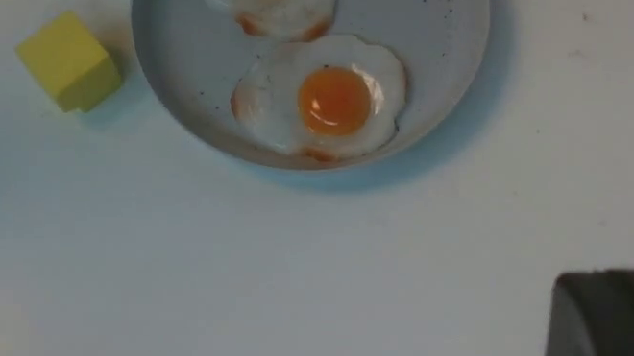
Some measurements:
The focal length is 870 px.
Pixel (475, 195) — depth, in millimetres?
437 mm, roughly.

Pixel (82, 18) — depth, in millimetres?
466 mm, roughly.

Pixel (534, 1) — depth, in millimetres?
472 mm, roughly.

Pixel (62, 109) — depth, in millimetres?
429 mm, roughly.

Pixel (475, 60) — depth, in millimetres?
443 mm, roughly.

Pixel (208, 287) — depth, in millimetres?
421 mm, roughly.

